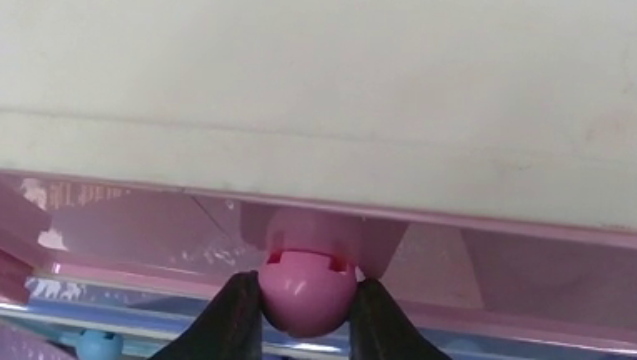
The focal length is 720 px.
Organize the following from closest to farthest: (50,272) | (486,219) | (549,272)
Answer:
1. (486,219)
2. (549,272)
3. (50,272)

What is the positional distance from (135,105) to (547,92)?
2.37 inches

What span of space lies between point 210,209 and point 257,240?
1.7 centimetres

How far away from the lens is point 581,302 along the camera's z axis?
0.133 meters

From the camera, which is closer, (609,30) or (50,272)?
(609,30)

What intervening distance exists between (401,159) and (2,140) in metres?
0.059

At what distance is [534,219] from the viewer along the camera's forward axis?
0.312 feet

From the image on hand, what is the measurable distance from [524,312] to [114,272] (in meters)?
0.091

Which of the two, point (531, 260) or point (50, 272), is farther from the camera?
point (50, 272)

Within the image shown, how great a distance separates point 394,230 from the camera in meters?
0.113

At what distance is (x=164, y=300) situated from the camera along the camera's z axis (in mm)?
175

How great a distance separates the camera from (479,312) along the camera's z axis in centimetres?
15.2

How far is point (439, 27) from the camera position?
0.109 meters

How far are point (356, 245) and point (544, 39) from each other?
0.148ft

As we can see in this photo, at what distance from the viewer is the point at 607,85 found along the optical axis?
4.00 inches

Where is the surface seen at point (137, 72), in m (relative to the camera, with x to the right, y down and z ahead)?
(-0.028, -0.016, 0.111)

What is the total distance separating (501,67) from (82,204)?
70 millimetres

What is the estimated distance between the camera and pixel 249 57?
0.363 ft

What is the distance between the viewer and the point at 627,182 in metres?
0.095

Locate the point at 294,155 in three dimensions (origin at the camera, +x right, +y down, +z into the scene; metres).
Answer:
(-0.003, -0.003, 0.102)

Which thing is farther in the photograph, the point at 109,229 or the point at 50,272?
the point at 50,272

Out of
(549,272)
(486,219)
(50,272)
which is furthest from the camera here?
(50,272)

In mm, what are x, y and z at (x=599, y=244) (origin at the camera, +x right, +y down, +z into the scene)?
(38, 9, 96)
